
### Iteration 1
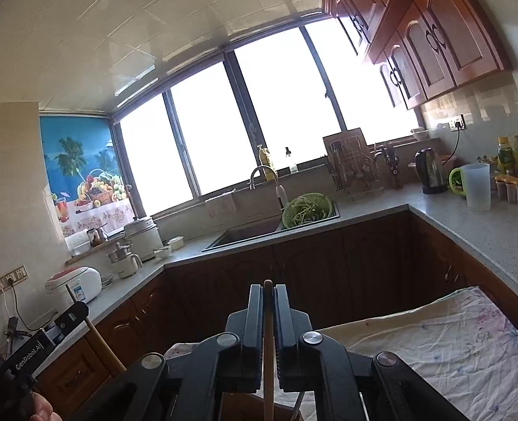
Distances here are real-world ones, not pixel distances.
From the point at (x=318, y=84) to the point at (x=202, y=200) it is 1.33 m.
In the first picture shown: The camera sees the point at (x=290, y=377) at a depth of 0.06 m.
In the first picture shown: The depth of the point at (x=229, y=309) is 1.35 m.

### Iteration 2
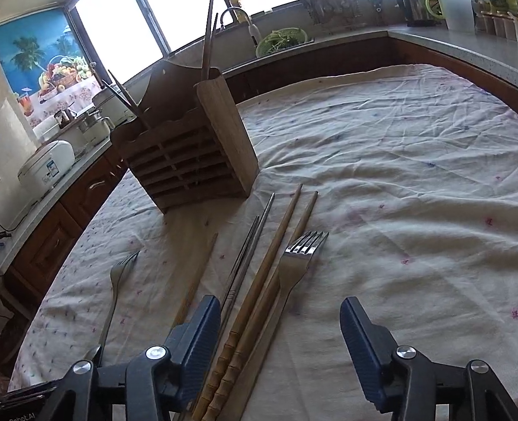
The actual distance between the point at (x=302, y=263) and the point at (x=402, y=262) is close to 0.07 m.
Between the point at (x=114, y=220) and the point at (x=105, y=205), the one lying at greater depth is the point at (x=105, y=205).
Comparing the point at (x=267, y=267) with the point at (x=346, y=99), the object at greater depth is the point at (x=346, y=99).

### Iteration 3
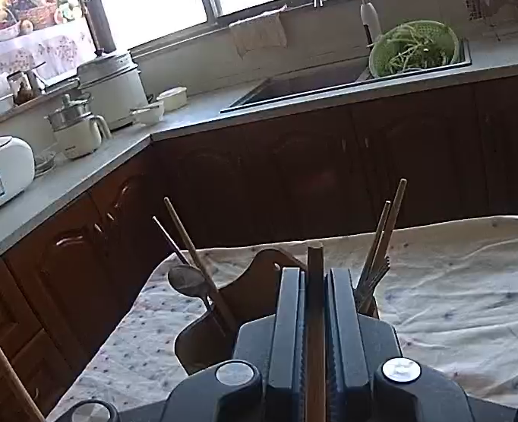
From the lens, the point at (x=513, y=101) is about 1.08 m away.
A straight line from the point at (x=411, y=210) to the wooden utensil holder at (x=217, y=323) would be 1.10 m long.
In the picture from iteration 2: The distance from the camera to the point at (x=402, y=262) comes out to 0.16 m.
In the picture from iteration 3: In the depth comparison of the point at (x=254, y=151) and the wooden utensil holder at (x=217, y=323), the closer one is the wooden utensil holder at (x=217, y=323).
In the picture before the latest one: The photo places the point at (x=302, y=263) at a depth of 0.19 m.
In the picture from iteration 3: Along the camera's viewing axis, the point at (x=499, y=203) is 1.24 m out.
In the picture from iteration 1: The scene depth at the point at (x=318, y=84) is 1.65 m.
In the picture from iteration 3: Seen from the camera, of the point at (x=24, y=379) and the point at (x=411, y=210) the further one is the point at (x=411, y=210).
